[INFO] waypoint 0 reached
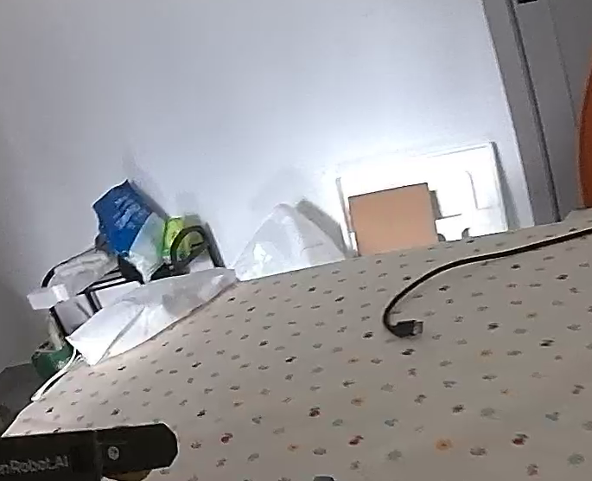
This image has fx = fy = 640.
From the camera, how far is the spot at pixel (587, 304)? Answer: 37.8 centimeters.
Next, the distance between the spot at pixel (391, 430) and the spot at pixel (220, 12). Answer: 170.8 centimeters.
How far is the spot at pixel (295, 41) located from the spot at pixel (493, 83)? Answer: 56.5 centimeters.
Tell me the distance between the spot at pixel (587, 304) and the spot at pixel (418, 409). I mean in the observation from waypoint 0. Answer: 13.4 centimeters.
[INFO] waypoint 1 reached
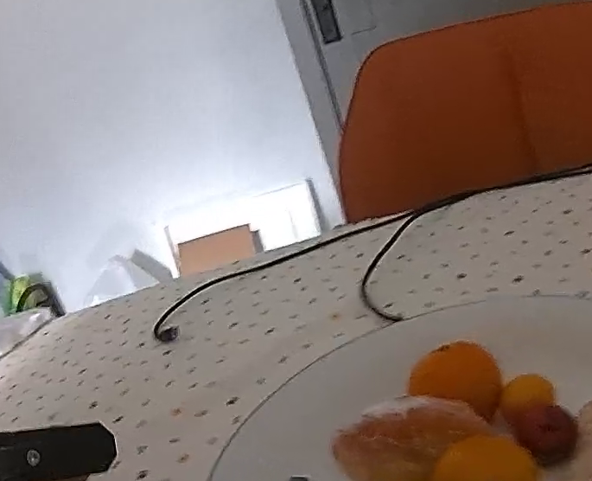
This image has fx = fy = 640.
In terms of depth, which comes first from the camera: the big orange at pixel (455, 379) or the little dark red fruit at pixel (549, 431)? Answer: The little dark red fruit.
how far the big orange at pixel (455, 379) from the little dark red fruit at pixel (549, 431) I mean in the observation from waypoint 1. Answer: 5.0 centimeters.
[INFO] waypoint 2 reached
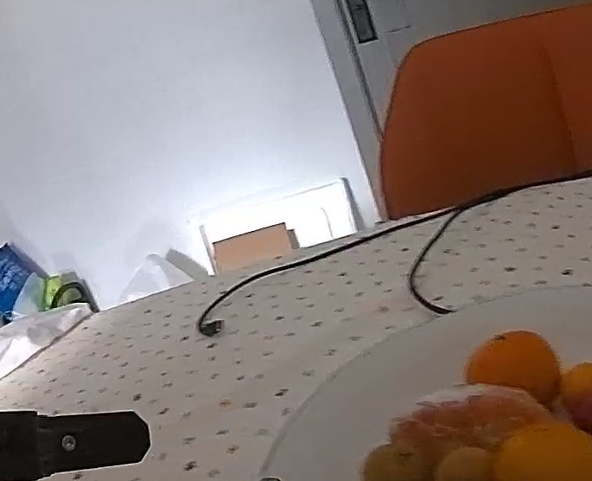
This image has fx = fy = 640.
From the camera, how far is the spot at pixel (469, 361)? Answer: 27.6 centimeters.
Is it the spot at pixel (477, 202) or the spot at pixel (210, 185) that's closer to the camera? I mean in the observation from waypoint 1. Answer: The spot at pixel (477, 202).
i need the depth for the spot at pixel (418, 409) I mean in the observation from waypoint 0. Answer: 34.1 centimeters.
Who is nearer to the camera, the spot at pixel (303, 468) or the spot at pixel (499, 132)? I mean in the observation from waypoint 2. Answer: The spot at pixel (303, 468).
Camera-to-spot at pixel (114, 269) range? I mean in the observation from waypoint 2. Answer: 209.8 centimeters.
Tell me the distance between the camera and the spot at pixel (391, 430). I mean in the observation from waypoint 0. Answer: 33.1 centimeters.
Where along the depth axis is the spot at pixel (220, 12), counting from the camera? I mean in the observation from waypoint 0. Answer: 182.7 centimeters.
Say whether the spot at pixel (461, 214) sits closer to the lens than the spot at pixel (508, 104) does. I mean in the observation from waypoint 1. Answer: Yes.
